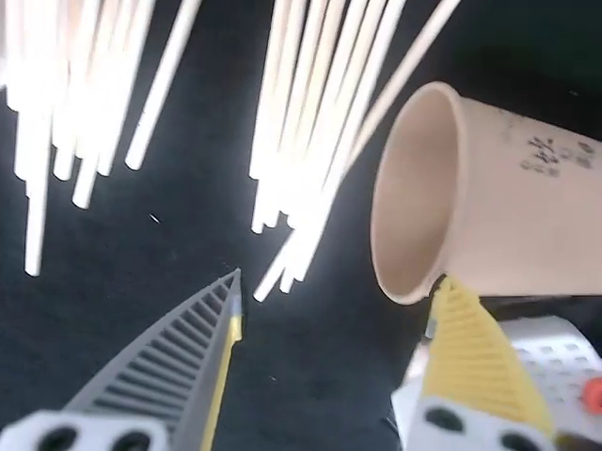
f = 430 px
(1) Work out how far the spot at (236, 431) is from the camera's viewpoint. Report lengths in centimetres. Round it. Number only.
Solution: 24
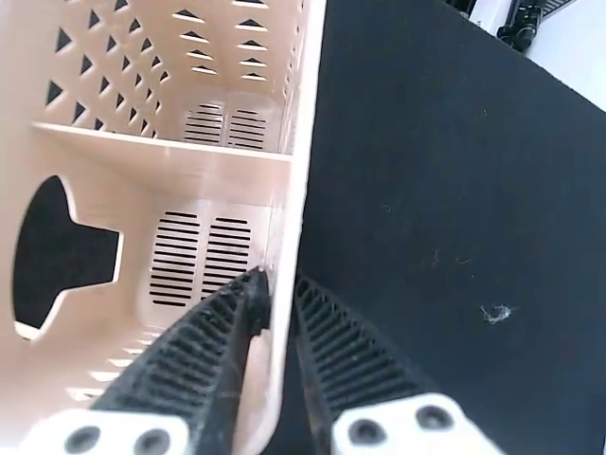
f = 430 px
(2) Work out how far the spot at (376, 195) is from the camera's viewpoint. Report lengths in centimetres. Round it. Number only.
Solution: 27
